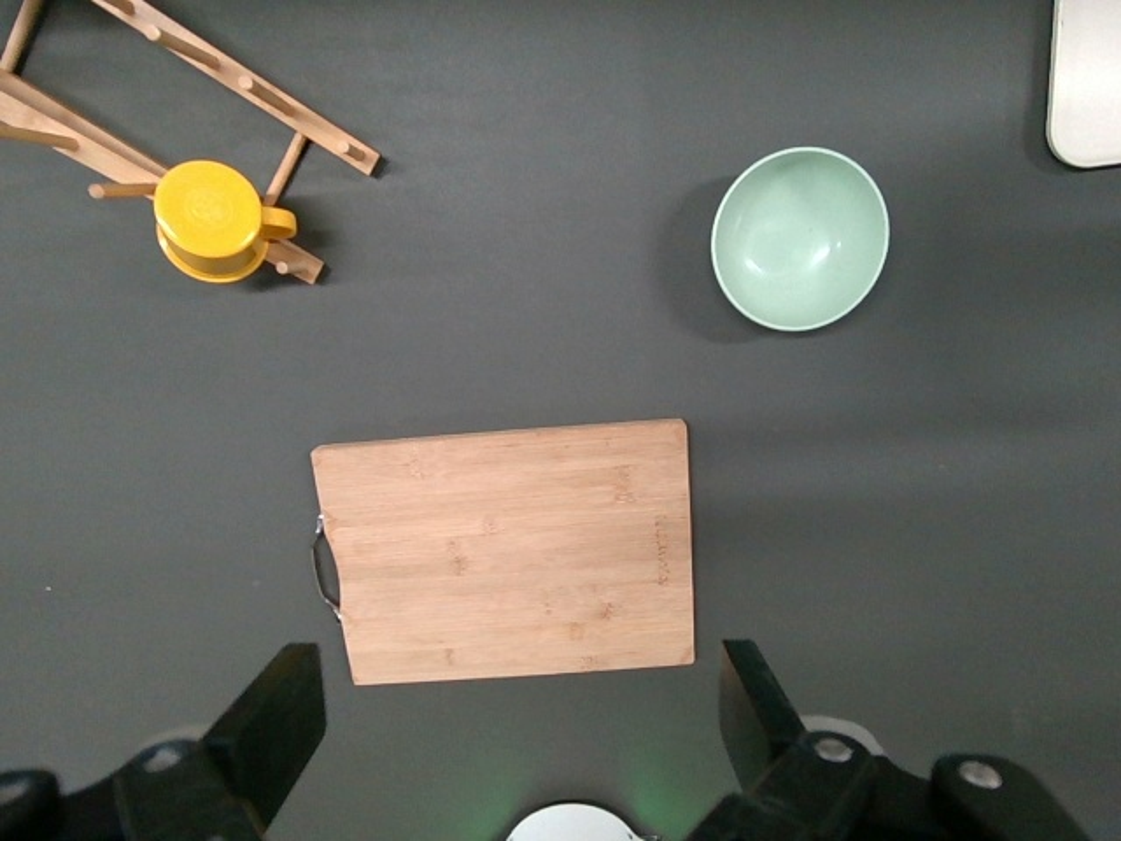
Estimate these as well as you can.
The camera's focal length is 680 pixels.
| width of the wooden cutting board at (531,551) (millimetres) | 322 |
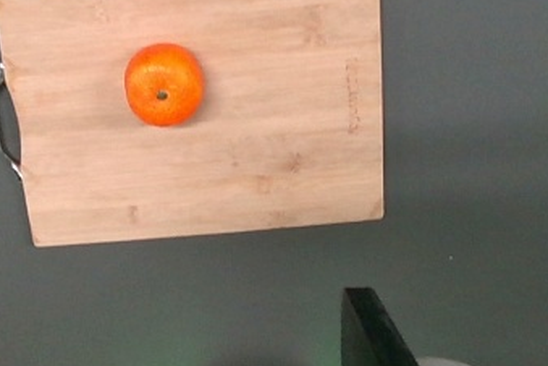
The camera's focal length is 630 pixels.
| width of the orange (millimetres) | 62 |
